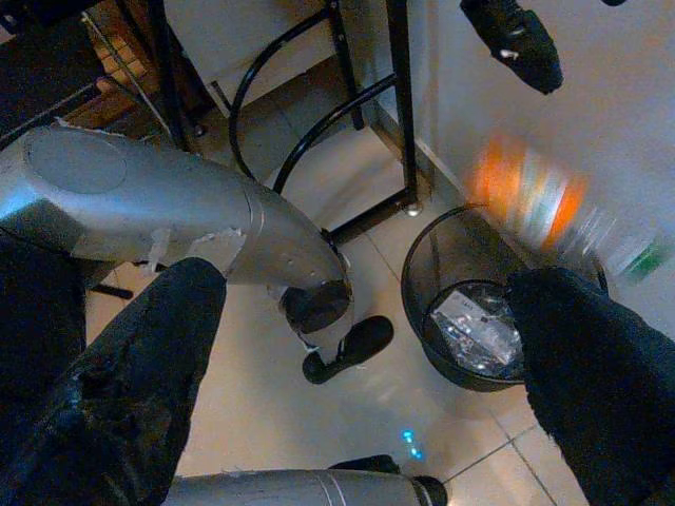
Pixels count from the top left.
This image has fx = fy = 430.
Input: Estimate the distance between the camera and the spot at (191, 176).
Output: 28.2 cm
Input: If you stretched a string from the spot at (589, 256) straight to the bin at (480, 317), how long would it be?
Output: 22.8 cm
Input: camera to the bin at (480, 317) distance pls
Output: 73.4 cm
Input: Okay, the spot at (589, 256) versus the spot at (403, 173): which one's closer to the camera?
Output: the spot at (589, 256)
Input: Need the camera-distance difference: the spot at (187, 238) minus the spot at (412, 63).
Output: -44.9 cm
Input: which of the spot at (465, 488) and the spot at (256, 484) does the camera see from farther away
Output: the spot at (465, 488)
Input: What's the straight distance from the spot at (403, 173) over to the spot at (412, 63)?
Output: 23.0 cm
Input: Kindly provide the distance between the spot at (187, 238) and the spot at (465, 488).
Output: 61.7 cm
